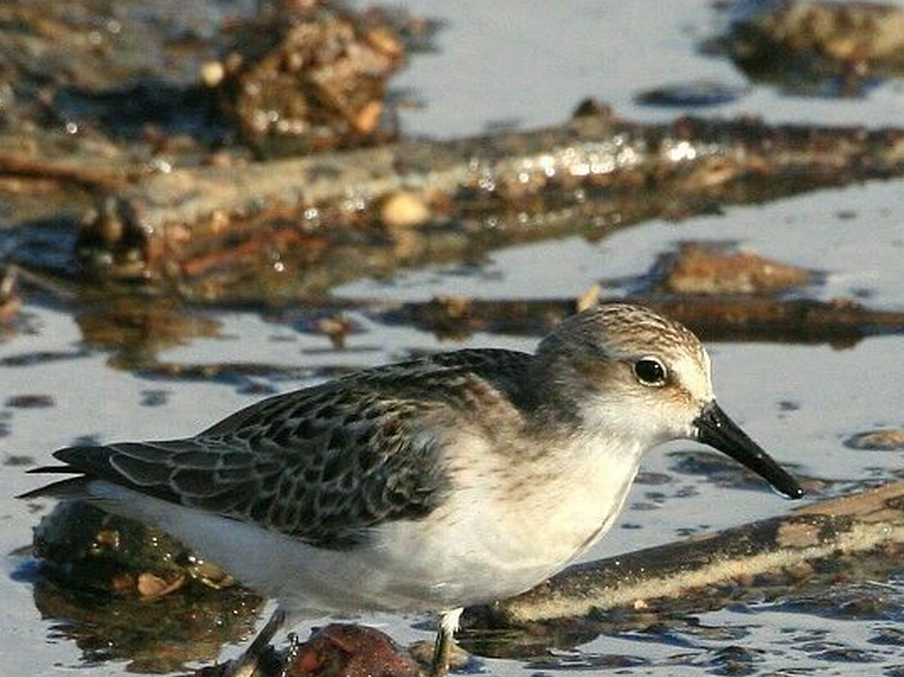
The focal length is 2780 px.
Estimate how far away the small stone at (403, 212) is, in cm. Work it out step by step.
Endpoints: (376, 212), (431, 212)
Actual span: about 22.8 cm
Span in pixels = 431 - 376 = 55 px
Depth = focal length * actual span / span in pixels = 2780 * 22.8 / 55 = 1152.4 cm
